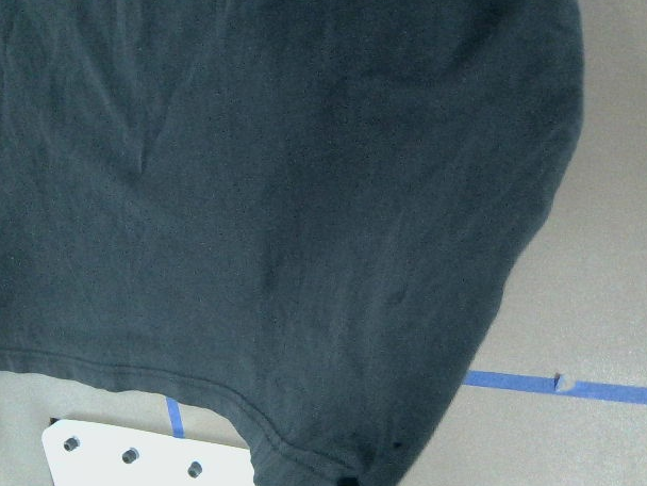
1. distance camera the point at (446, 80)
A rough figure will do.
24 centimeters
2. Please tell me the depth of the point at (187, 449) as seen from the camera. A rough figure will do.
36 centimeters
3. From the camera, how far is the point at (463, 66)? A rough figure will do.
24 centimeters
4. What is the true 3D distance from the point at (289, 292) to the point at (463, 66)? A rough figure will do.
16 centimeters
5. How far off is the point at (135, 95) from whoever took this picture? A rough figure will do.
30 centimeters
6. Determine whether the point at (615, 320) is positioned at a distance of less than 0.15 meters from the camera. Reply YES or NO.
NO
